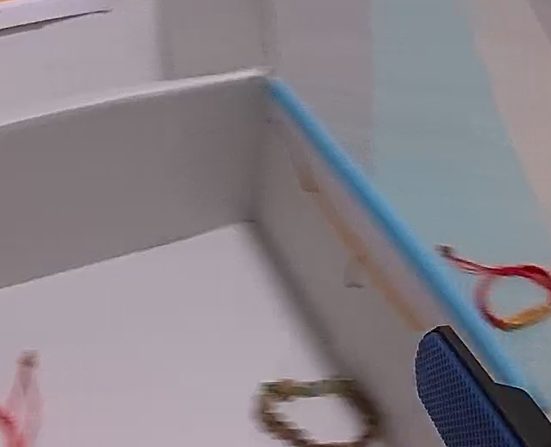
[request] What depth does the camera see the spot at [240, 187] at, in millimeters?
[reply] 347 mm
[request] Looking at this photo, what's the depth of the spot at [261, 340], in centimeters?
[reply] 31.0 cm
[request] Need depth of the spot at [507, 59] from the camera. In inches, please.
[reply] 24.7 in
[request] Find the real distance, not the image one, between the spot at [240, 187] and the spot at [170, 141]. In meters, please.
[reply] 0.067 m
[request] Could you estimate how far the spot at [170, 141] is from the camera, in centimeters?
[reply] 29.6 cm
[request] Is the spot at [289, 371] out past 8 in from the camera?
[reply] Yes
